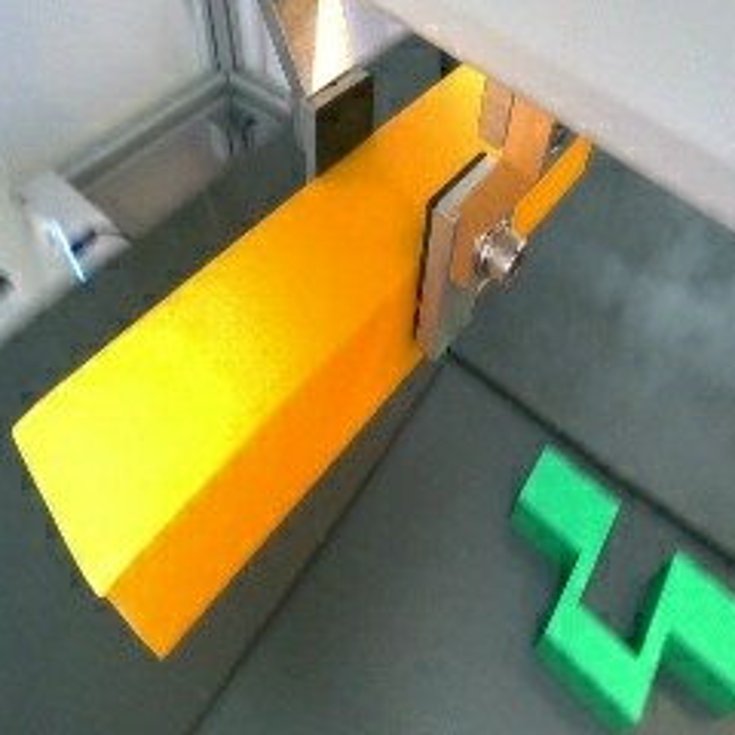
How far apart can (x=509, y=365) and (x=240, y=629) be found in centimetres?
27.9

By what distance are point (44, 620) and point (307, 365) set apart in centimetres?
23.3

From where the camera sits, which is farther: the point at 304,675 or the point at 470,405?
the point at 470,405

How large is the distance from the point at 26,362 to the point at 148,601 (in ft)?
0.679

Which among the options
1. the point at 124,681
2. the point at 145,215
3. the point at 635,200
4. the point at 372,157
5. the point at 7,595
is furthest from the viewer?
the point at 145,215

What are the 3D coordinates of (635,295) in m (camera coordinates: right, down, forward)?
(0.217, -0.044, 0.391)

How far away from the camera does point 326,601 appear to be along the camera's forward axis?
34.5 cm

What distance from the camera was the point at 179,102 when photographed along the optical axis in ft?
2.286

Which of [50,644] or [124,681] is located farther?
[124,681]

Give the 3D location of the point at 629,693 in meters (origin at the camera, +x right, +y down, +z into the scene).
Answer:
(0.160, 0.149, 0.293)

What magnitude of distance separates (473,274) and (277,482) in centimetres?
6.5

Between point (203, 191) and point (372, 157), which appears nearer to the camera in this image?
point (372, 157)

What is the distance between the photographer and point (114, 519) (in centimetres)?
9.5

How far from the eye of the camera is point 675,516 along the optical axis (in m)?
0.379

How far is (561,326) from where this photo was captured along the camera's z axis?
1.362ft

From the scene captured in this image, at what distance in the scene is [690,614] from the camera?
31.8 centimetres

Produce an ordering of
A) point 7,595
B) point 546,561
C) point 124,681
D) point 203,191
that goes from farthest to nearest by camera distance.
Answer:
1. point 546,561
2. point 203,191
3. point 124,681
4. point 7,595

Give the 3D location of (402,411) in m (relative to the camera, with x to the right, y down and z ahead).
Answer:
(0.030, 0.029, 0.416)

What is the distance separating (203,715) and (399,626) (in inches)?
5.39

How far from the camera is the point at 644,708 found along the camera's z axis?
316 mm

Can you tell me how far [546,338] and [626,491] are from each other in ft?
0.372

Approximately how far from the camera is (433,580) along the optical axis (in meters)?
0.355

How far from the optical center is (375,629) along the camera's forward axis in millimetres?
337
